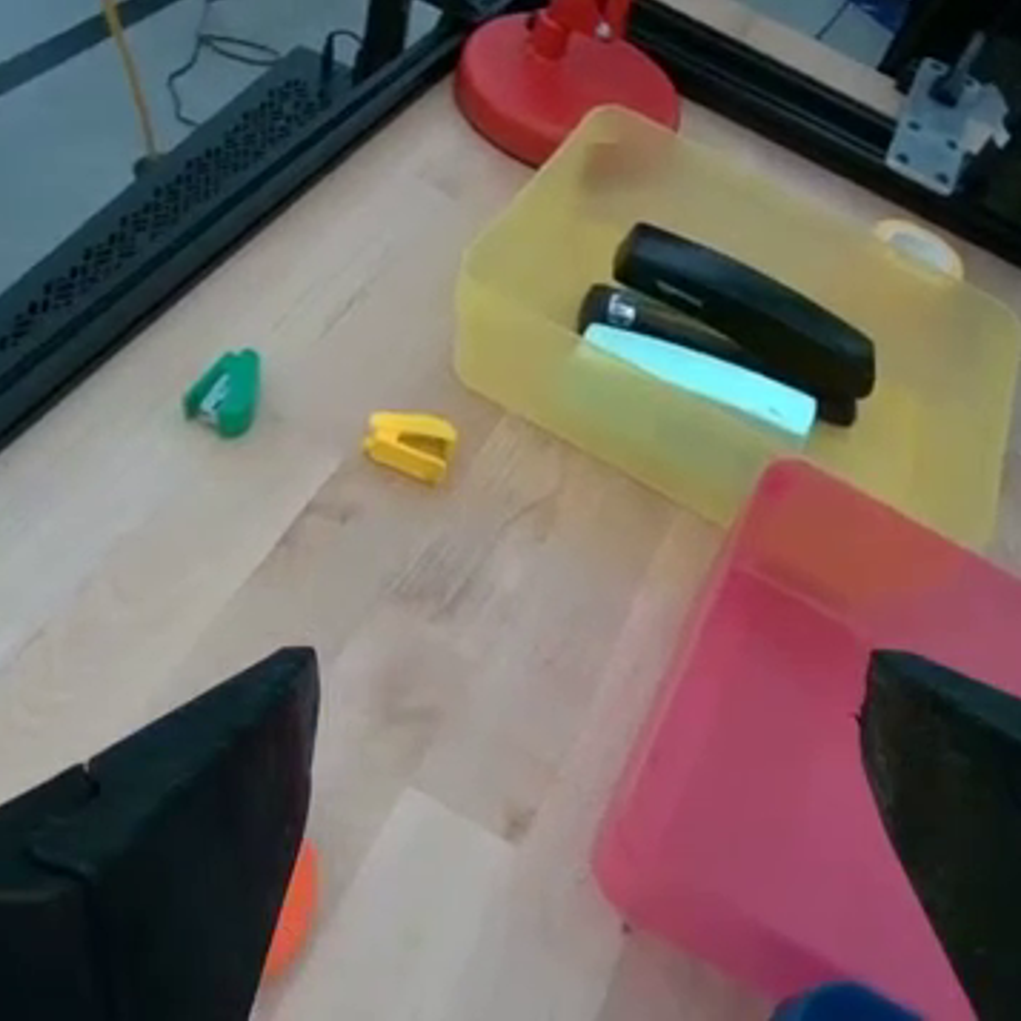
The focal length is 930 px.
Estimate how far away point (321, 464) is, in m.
0.40
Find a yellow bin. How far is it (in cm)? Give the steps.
Pixel: (919, 453)
Endpoints: (490, 226), (998, 475)
Span in pixels = √((998 − 490)² + (475 − 226)²) = 566 px
Real span ≈ 28.3 cm
Distance = focal length × real span / span in pixels = 930 × 28.3 / 566 = 46.5 cm
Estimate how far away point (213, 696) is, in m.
0.09
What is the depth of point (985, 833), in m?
0.08
